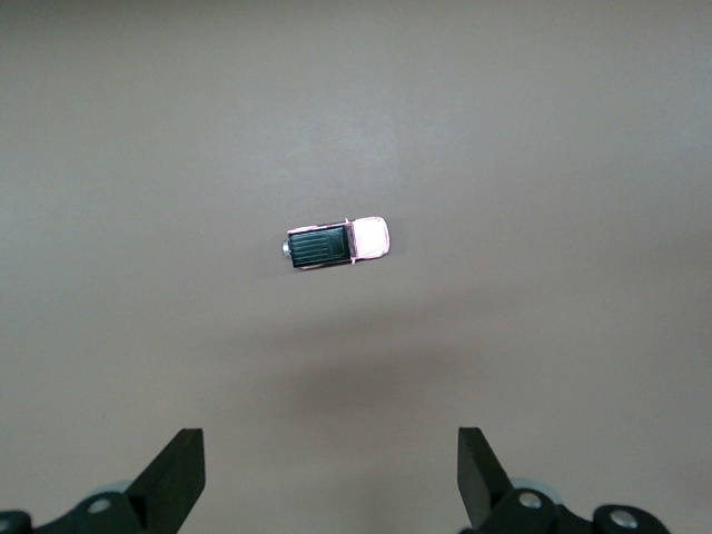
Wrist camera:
(1) Tell me the distance from the viewpoint to the spot at pixel (12,214).
Solution: 55.8 cm
(2) What's the distance to the spot at pixel (259,306) from the camera position?
Solution: 57.5 cm
(3) What's the depth of the spot at pixel (144,302) in this frame?
Solution: 57.4 cm
(4) Estimate the camera's range to the spot at pixel (502,197).
Solution: 55.9 cm
